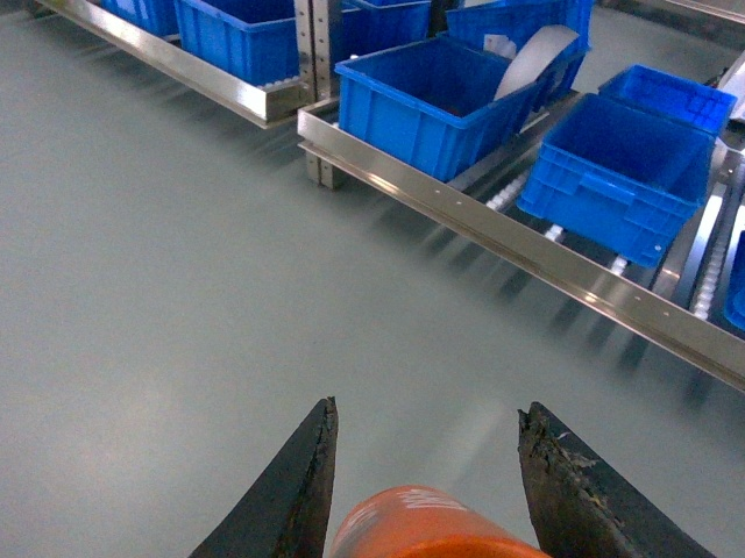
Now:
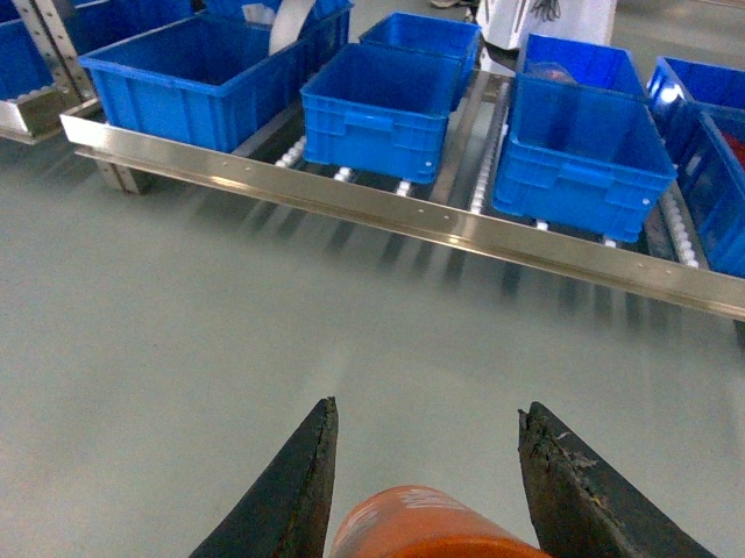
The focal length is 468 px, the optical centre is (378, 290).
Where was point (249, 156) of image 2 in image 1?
[464, 190]
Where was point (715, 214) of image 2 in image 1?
out of view
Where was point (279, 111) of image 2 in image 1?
[496, 147]
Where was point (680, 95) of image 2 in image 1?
out of view
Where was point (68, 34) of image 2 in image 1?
[329, 39]
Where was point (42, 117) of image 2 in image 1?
[279, 107]
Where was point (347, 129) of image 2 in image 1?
[578, 190]
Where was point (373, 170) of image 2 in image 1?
[588, 236]
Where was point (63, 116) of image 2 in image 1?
[301, 112]
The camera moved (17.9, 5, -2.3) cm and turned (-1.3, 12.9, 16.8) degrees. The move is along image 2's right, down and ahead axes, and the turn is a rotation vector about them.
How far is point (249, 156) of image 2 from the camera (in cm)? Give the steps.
Match in image 1: (464, 190)
Lens distortion: small
With the camera's turn undone = (464, 190) rotated by (1.3, -12.9, -16.8) degrees = (325, 175)
Parallax in x = 325 - 249 = 76 px
Pixels from centre = 325 - 378 = -53 px
Depth = (focal length × move right - pixels from centre × move ahead) / parallax = (468 × 17.9 - (-53) × (-2.3)) / 76 = (8377.2 - 121.9) / 76 = 8255.3 / 76 = 108.6 cm
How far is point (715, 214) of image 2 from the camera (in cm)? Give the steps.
Match in image 1: out of view, so can't triangulate
Depth ≈ 100.0 cm
